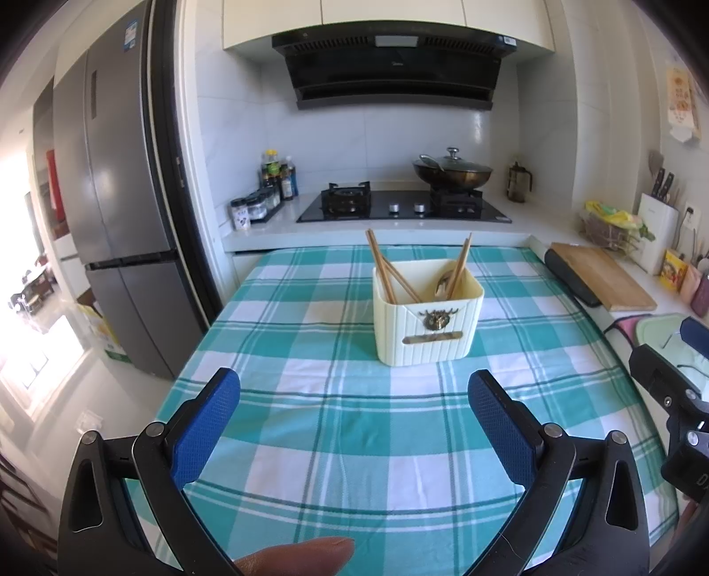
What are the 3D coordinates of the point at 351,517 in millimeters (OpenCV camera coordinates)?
(-1, 254, 233)

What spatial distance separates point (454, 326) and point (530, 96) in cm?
122.6

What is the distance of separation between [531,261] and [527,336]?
13.99 inches

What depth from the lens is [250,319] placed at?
55.9cm

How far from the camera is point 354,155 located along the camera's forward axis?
1.186 m

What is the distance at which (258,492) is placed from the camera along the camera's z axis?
0.848 feet

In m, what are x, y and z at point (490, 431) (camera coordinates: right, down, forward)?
(0.053, 0.053, 0.085)

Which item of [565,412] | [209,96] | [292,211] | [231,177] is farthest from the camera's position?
[292,211]

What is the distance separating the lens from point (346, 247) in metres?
0.813

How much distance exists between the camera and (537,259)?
690 mm

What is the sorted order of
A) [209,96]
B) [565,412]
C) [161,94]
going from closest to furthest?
[565,412], [161,94], [209,96]

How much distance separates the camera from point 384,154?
1173 mm

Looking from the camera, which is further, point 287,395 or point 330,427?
point 287,395

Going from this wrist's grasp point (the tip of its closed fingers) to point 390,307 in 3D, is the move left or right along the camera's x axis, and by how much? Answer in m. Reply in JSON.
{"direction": "right", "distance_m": 0.052}

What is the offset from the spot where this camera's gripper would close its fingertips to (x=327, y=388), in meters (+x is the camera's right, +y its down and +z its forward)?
(-0.038, 0.111, 0.271)

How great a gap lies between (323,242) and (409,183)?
658 millimetres

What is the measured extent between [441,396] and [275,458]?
0.252 metres

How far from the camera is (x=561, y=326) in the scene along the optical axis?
455 mm

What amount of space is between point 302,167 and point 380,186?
390 millimetres

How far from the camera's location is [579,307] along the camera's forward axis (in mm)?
481

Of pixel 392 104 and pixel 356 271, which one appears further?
pixel 392 104

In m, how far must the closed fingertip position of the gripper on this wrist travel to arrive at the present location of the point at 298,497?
0.252

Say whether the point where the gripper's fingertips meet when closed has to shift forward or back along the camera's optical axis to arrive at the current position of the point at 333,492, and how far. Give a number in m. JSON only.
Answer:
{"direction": "forward", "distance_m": 0.133}

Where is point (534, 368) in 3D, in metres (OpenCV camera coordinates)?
(0.314, 0.129, 0.385)

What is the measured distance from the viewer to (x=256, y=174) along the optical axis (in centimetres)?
107.0

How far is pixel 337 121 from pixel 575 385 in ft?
4.291

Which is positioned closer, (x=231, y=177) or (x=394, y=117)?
(x=231, y=177)
